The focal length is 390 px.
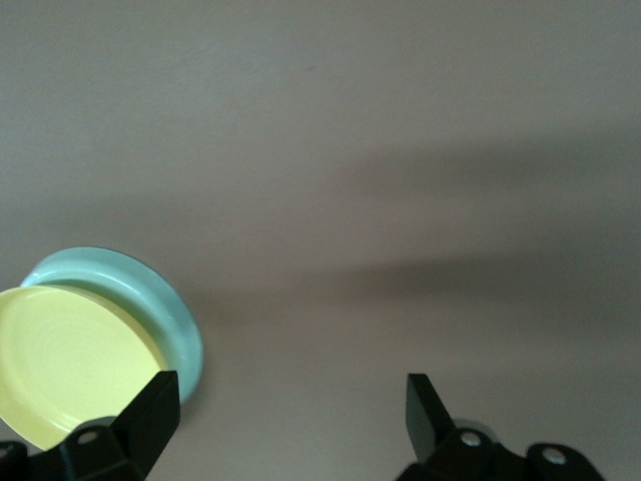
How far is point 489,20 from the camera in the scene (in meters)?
0.24

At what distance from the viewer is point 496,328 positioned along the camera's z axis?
30.0 centimetres

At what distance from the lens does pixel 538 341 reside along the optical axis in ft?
0.98

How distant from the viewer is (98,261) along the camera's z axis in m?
0.32

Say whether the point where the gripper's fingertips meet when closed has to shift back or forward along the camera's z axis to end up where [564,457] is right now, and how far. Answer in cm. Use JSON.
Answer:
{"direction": "back", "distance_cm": 7.0}

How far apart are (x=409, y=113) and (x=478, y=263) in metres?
0.12

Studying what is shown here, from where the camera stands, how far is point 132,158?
300mm

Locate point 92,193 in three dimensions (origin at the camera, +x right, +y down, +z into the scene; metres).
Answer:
(-0.188, -0.039, 0.314)

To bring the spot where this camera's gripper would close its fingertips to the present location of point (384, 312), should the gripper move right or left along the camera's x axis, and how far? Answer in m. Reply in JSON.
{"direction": "right", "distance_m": 0.059}

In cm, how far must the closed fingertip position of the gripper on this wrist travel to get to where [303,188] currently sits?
15.9

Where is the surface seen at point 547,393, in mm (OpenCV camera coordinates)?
(181, 122, 311)

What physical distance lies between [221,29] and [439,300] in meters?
0.25

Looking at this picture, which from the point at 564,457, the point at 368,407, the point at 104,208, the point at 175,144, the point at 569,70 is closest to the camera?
the point at 564,457

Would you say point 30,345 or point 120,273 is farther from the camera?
point 30,345

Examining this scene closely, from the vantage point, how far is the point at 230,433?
369 millimetres

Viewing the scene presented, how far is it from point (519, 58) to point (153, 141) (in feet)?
0.86

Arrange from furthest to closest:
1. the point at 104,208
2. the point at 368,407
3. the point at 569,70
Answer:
1. the point at 368,407
2. the point at 104,208
3. the point at 569,70

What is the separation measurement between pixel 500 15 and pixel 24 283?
42.8 cm

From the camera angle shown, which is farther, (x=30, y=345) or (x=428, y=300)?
(x=30, y=345)

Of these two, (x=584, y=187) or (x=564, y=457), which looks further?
(x=584, y=187)

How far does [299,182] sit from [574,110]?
18.8cm

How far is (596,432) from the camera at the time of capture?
31.5 centimetres

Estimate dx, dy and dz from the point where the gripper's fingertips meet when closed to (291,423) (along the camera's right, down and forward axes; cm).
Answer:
(-1.8, 10.7, 19.2)

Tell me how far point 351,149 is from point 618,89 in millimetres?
172

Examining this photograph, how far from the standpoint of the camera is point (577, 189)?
262 millimetres

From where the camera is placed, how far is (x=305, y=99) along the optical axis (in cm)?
26.9

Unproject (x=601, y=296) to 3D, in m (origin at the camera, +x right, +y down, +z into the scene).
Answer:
(0.204, 0.040, 0.281)
